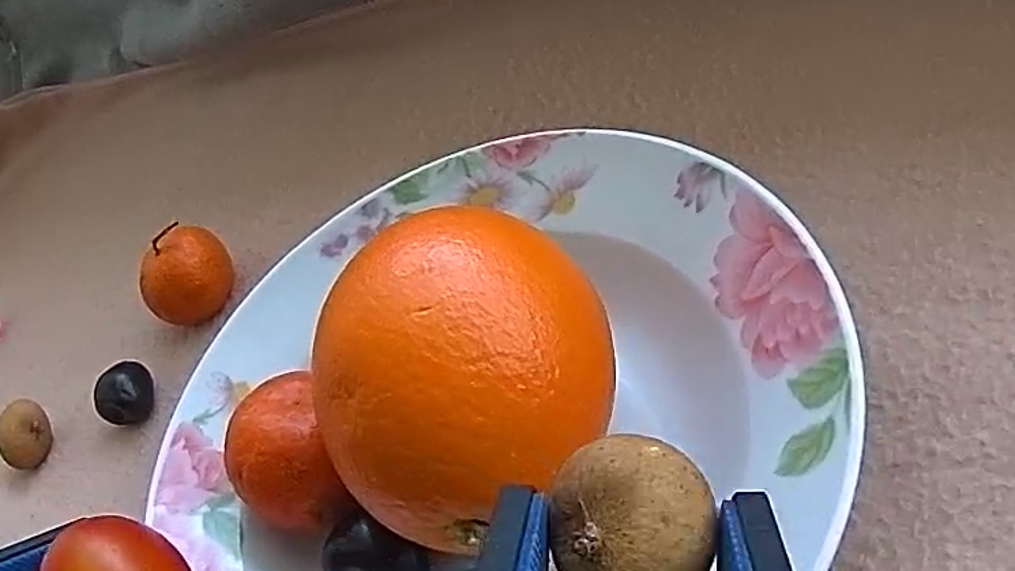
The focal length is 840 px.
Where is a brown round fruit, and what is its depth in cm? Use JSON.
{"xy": [628, 502], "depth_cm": 11.5}
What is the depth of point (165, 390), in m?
0.269
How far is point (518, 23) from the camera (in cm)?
31.8
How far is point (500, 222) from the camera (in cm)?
17.0
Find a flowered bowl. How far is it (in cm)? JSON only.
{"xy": [726, 305], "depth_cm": 18.7}
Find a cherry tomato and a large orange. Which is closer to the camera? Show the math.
Cherry tomato: at (106, 563), depth ≈ 12.2 cm
Large orange: at (462, 335), depth ≈ 15.1 cm
Depths: 12.2 < 15.1
Closer to the camera: cherry tomato
